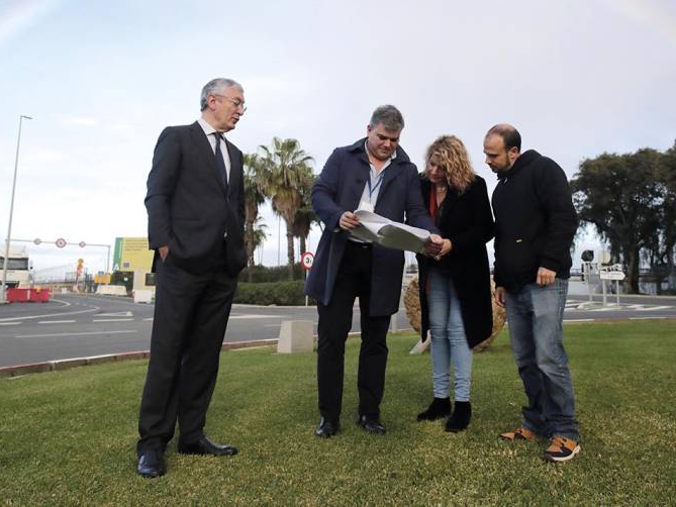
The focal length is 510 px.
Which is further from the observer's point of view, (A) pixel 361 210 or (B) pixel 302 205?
(B) pixel 302 205

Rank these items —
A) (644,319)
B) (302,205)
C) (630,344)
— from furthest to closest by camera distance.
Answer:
(302,205) → (644,319) → (630,344)

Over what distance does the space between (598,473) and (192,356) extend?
207 centimetres

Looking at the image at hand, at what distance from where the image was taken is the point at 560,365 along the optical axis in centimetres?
263

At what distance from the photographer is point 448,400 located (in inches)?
127

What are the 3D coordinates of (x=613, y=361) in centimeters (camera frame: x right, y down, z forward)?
(308, 120, 556)

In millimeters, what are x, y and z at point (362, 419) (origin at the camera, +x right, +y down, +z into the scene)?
(149, 1001, 3095)

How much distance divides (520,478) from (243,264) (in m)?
1.77

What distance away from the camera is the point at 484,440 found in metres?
2.70

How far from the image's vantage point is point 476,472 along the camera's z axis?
88.5 inches

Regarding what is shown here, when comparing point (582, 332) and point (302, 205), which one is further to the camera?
point (302, 205)

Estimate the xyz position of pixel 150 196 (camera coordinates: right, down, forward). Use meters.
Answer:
(-0.95, -0.29, 2.67)

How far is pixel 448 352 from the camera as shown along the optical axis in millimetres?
3260

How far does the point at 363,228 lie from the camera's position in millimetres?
2801

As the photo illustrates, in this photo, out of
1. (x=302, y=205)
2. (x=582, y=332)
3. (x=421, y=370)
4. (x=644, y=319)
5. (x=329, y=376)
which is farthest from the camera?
(x=302, y=205)

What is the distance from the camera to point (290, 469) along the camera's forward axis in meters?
2.37

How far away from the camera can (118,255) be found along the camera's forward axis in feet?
239

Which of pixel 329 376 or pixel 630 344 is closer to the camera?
pixel 329 376

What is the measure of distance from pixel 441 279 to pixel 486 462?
3.87 ft

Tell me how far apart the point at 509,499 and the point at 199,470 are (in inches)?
54.6

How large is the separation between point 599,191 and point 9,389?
44643 mm

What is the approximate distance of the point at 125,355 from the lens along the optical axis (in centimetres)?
768

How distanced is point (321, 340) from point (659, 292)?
46.6 m
